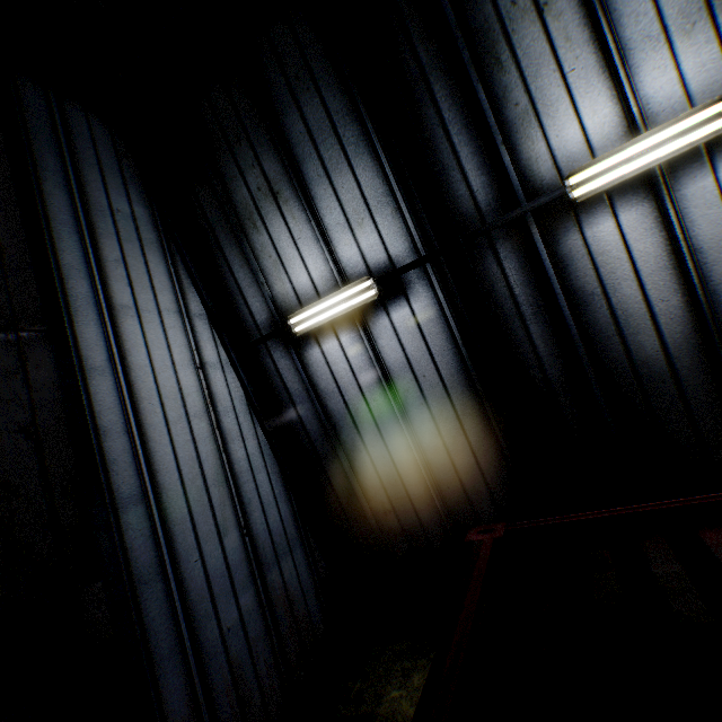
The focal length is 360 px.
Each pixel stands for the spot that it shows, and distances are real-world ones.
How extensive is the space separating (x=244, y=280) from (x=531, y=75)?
5.37 m

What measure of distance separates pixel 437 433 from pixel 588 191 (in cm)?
407

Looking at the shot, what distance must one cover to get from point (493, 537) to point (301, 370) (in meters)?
4.74

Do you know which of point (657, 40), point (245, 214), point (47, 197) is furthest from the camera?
point (245, 214)

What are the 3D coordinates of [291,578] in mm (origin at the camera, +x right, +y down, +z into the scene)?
(-1181, 3696, 6145)

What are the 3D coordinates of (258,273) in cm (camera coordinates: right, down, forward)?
(-187, -160, 660)

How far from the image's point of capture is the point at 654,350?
4891 mm

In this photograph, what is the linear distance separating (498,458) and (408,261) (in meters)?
3.54

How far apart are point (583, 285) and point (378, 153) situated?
3561 millimetres

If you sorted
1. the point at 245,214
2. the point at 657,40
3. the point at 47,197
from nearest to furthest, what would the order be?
the point at 657,40 → the point at 47,197 → the point at 245,214

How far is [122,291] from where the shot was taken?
5.29 meters

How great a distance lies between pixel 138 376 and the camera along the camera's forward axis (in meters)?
5.04

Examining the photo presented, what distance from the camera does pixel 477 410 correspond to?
5.89 meters

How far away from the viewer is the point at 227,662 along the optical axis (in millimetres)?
4727

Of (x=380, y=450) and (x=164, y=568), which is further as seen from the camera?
(x=380, y=450)

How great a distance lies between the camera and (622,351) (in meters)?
5.02

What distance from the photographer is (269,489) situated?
21.0 ft

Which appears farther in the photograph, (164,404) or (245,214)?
(245,214)

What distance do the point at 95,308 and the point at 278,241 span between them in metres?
2.97

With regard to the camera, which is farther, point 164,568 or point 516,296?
point 516,296

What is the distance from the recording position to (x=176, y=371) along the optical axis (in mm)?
5605

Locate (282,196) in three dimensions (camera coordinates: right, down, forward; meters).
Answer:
(-1.34, -2.81, 6.19)

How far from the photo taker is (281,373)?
7.04 meters
